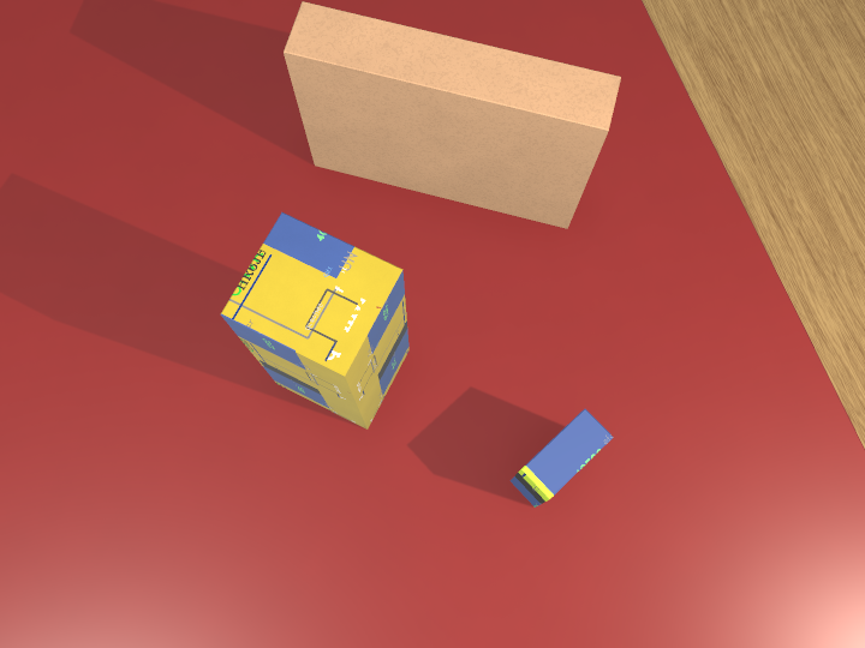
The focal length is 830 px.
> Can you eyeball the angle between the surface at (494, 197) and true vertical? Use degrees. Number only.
0
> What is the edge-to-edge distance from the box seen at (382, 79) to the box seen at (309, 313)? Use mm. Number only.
137
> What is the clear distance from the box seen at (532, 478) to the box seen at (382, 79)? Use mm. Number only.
191
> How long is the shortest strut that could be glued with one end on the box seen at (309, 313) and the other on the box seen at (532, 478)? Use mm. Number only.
133
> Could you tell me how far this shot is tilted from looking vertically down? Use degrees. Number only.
16
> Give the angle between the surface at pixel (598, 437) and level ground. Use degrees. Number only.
0
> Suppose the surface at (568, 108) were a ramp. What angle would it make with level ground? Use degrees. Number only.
0
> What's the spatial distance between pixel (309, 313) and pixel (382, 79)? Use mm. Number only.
205
